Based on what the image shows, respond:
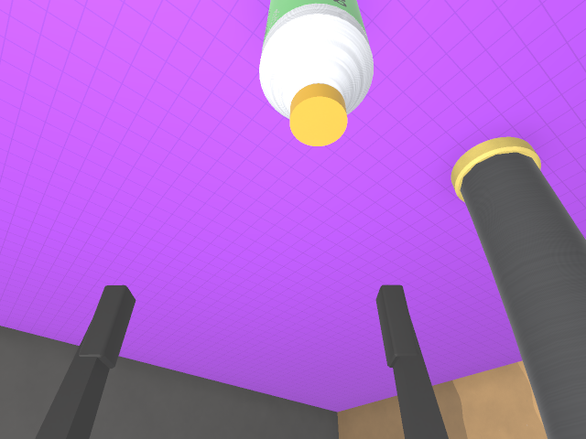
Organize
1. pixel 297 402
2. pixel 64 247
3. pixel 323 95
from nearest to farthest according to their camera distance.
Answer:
pixel 323 95 → pixel 64 247 → pixel 297 402

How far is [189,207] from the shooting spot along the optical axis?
48.1 cm

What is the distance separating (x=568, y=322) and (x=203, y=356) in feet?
2.577

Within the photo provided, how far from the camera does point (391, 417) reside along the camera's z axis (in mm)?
1058

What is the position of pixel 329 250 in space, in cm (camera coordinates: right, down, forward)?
(5.5, 4.6, 54.7)

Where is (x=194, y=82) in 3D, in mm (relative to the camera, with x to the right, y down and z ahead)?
(-95, -133, 350)

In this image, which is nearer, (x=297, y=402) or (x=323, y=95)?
(x=323, y=95)

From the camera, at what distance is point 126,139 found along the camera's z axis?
15.80 inches

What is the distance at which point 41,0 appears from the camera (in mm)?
299

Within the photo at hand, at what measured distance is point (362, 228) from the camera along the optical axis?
507 mm

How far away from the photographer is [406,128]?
0.384 meters

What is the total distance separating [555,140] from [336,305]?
1.392 feet

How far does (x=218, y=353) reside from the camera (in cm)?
85.7

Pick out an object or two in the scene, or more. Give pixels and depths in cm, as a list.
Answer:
- bottle (315, 65): 19.1 cm

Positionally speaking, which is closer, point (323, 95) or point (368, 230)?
point (323, 95)

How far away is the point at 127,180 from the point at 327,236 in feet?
0.902

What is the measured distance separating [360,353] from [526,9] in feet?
2.396

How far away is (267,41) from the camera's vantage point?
0.683ft
